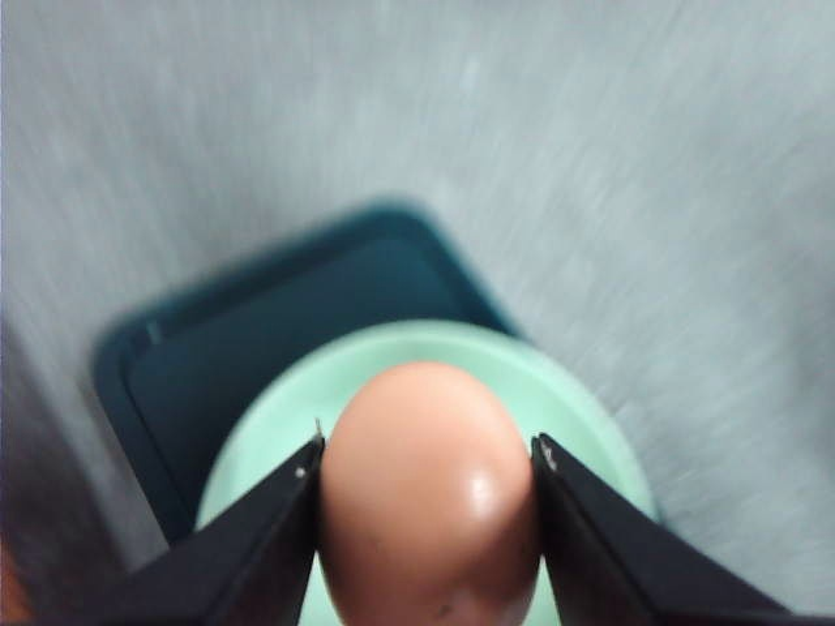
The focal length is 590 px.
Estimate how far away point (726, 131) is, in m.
0.354
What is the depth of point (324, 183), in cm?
30.3
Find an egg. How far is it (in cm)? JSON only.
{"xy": [431, 535], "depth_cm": 9.6}
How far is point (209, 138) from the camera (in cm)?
30.7
